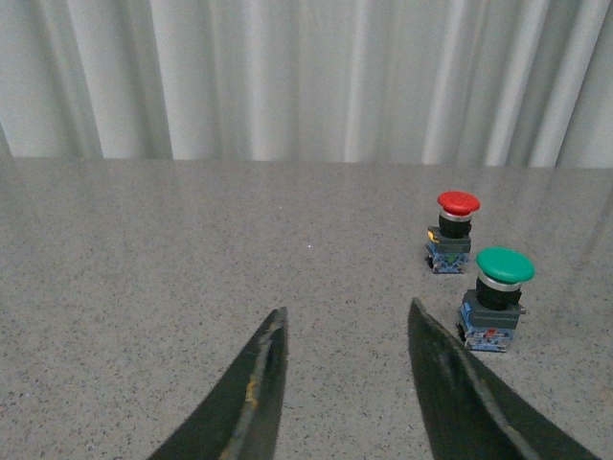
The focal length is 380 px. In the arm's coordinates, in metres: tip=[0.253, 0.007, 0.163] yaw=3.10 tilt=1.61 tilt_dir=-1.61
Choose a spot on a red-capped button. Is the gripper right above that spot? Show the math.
Red-capped button: pixel (458, 203)
Going straight down, the gripper lands: below the image
Error right in the image ≈ 0.133 m
Error up in the image ≈ 0.242 m
Image right, in the arm's axes = (cos(yaw), sin(yaw)) = (cos(3.10), sin(3.10)) = (-0.999, 0.042)
Image up, in the arm's axes = (-sin(yaw), cos(yaw)) = (-0.042, -0.999)
Move = error right × image right + error up × image up = 0.133 × (-0.999, 0.042) + 0.242 × (-0.042, -0.999) = (-0.143, -0.236) m
Goal = tip + move = (0.253, 0.007) + (-0.143, -0.236) = (0.110, -0.229) m
Distance to move = √((-0.143)² + (-0.236)²) = 0.276 m
Lined up (within 0.02 m)? 0.276 ≥ 0.02, so no
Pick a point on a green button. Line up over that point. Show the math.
Green button: pixel (503, 264)
Going straight down, the gripper lands: below the image
Error right in the image ≈ 0.130 m
Error up in the image ≈ 0.145 m
Image right, in the arm's axes = (cos(yaw), sin(yaw)) = (cos(3.10), sin(3.10)) = (-0.999, 0.042)
Image up, in the arm's axes = (-sin(yaw), cos(yaw)) = (-0.042, -0.999)
Move = error right × image right + error up × image up = 0.130 × (-0.999, 0.042) + 0.145 × (-0.042, -0.999) = (-0.136, -0.139) m
Goal = tip + move = (0.253, 0.007) + (-0.136, -0.139) = (0.117, -0.132) m
Distance to move = √((-0.136)² + (-0.139)²) = 0.194 m
Lined up before the move (within 0.02 m)? 0.194 ≥ 0.02, so no
